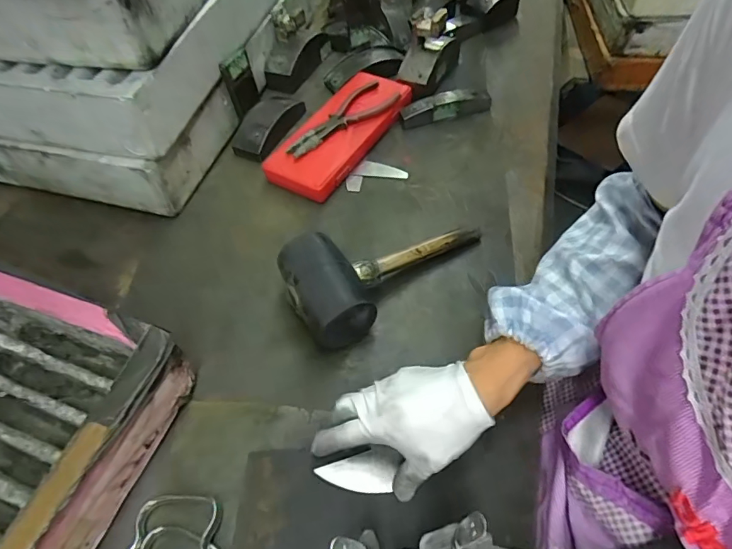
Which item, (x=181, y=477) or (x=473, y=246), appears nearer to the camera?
(x=181, y=477)

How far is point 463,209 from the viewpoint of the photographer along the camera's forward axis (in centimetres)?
59.8

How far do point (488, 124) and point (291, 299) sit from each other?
41.9 cm

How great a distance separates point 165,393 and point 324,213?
0.293 metres

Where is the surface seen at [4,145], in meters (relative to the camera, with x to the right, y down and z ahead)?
(-0.452, -0.161, 0.577)

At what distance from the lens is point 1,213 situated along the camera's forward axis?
0.676 meters

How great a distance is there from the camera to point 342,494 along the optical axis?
1.274ft

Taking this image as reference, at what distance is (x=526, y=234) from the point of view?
561mm

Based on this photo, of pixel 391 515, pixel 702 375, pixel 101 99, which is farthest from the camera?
pixel 101 99

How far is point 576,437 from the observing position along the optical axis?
36.8 centimetres

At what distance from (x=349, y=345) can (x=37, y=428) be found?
0.299m

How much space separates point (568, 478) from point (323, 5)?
38.56 inches

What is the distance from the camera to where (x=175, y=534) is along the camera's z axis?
1.267ft

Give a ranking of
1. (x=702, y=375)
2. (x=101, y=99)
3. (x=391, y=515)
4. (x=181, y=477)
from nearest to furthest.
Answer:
(x=702, y=375)
(x=391, y=515)
(x=181, y=477)
(x=101, y=99)

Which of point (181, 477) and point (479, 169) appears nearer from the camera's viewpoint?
point (181, 477)

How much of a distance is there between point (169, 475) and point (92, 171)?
0.371 metres

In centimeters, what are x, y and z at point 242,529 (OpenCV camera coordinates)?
(-10.3, 21.2, 38.5)

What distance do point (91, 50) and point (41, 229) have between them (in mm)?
316

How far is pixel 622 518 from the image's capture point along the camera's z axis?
0.328m

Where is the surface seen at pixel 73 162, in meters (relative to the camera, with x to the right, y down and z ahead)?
(-0.356, -0.137, 0.561)

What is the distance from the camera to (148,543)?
0.376 m

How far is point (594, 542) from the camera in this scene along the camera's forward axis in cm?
34.3

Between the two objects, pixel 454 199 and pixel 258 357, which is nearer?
pixel 258 357
